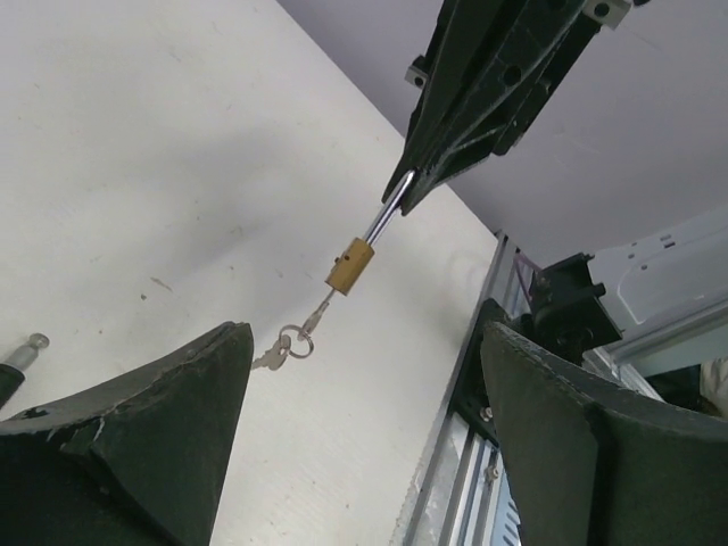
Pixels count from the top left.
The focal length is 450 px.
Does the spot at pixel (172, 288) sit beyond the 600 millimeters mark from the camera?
No.
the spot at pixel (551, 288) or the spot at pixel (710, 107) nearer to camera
The spot at pixel (551, 288).
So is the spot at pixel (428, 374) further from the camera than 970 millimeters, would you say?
No.
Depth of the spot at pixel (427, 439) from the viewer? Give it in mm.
376 millimeters.
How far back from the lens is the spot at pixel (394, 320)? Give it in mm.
432 millimeters.
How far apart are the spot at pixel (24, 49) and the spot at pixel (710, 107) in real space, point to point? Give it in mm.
732 millimeters.
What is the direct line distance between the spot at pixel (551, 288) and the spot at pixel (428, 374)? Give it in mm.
144 millimeters.
